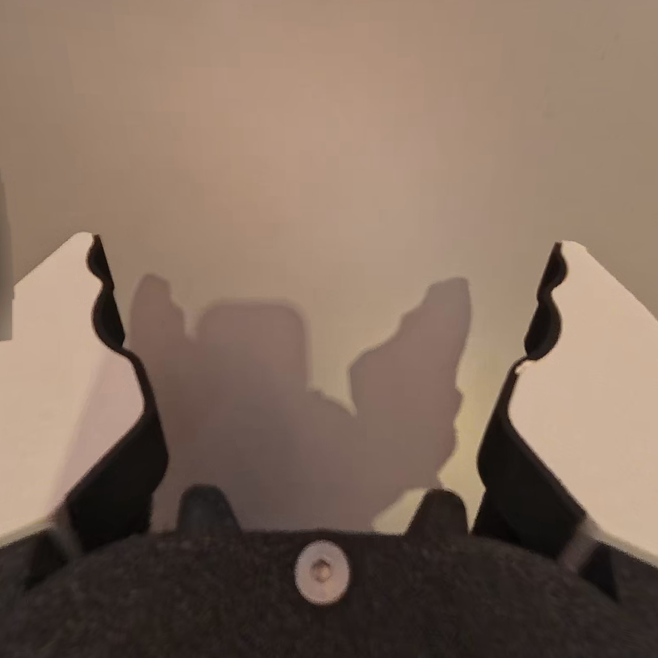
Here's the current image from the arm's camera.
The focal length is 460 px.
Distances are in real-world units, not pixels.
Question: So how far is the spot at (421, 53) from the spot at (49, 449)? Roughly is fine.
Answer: 24 cm

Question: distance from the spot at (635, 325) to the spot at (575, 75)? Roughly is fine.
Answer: 19 cm

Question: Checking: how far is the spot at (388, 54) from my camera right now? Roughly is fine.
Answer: 22 cm

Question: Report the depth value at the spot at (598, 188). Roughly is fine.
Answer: 21 cm

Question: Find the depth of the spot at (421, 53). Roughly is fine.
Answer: 22 cm

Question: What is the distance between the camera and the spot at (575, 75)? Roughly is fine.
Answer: 21 cm

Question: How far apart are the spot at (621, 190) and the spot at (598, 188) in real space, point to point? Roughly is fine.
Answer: 1 cm

